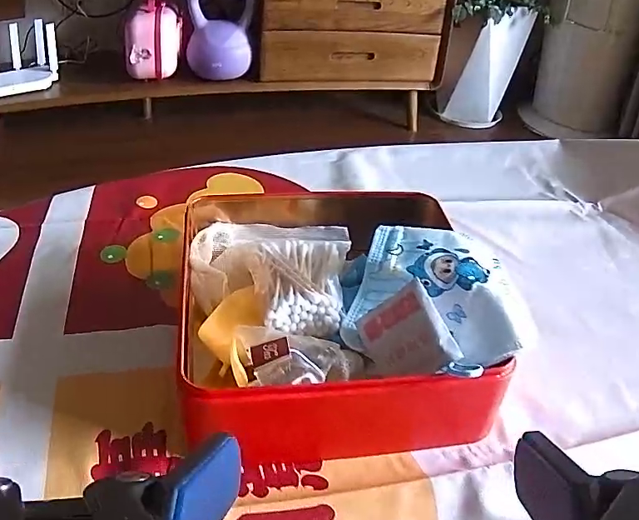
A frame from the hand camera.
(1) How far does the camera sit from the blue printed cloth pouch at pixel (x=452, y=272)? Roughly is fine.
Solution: 35cm.
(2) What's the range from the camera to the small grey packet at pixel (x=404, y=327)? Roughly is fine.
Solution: 32cm.
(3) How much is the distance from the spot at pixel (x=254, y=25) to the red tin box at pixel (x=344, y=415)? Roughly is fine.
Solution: 143cm.
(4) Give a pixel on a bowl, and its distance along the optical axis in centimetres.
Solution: Not in the image.
